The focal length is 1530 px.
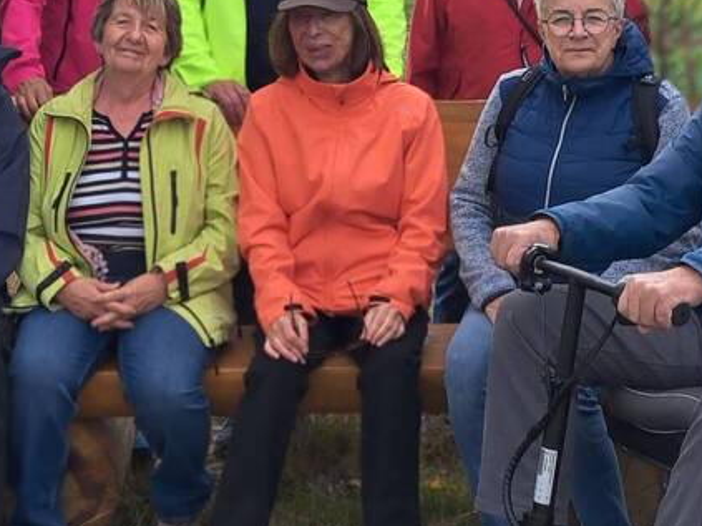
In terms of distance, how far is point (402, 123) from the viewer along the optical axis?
5.08 metres

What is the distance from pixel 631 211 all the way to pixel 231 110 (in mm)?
1659

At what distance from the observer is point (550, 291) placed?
4.33 meters

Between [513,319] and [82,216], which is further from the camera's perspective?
[82,216]

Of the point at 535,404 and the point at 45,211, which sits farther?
the point at 45,211

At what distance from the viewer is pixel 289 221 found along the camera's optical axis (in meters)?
5.15

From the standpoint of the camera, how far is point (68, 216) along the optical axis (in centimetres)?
516

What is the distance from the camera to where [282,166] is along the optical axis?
16.8 ft

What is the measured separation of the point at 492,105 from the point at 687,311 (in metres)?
1.46

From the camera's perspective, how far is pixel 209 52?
18.2 ft

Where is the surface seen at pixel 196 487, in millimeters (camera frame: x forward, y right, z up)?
(5173, -521, -754)

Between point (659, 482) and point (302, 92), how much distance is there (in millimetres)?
1756

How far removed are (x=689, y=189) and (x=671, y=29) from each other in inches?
243

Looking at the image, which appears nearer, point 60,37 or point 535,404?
point 535,404

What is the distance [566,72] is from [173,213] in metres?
1.38

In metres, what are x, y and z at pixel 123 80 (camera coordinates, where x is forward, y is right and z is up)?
(5.09, -0.76, 0.61)

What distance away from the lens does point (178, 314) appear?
198 inches

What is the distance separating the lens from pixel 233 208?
17.1ft

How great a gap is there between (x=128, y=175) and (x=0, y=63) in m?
0.57

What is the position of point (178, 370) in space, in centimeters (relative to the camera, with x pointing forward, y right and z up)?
(489, -55, -34)

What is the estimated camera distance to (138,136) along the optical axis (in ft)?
16.8
